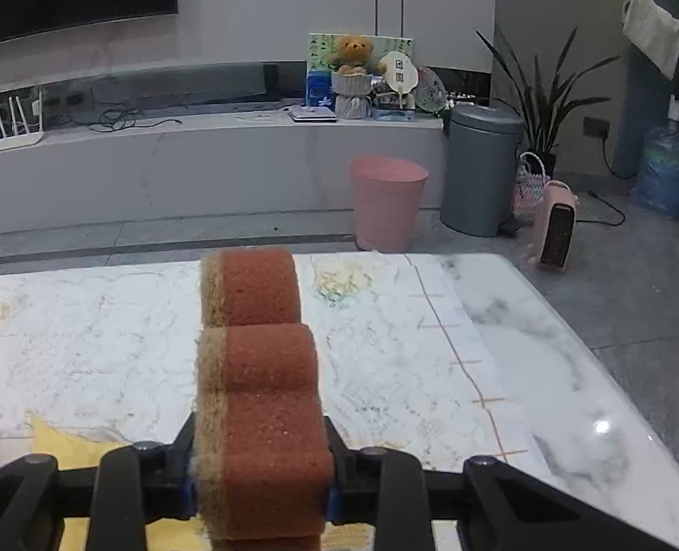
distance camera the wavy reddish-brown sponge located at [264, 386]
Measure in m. 0.109
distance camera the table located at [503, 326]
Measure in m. 0.418
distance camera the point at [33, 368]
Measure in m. 0.321
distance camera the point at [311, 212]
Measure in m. 1.675
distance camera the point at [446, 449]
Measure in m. 0.293
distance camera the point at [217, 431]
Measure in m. 0.098
